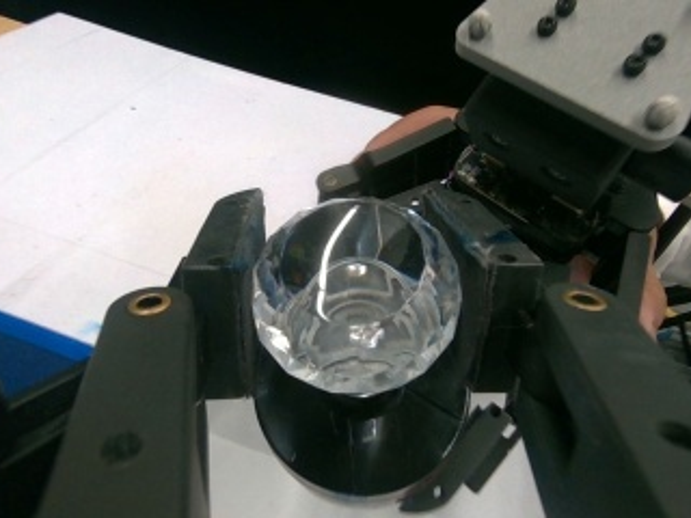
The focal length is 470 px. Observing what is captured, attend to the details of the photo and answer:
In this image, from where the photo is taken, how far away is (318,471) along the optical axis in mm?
97

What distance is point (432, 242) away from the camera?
0.297ft

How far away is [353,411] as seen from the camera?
10.0 cm

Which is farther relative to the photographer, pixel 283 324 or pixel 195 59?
pixel 195 59

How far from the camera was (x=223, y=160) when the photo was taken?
13.78 inches

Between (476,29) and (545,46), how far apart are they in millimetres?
19

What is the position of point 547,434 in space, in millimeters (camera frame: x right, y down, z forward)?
(31, 27, 73)

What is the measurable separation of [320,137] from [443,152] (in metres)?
0.25

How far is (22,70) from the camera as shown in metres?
0.38

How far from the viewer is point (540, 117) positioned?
0.463 ft

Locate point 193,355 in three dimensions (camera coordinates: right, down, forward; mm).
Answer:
(-22, 14, 65)

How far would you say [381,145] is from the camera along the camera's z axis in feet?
0.57

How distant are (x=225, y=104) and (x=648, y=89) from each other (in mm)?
356

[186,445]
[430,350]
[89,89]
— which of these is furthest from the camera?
[89,89]

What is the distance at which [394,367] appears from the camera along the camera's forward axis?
84 millimetres

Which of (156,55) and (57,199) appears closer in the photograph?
(57,199)

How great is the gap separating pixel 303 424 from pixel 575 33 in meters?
0.12

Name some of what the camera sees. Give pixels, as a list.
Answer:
- clear faceted knob (357,292)
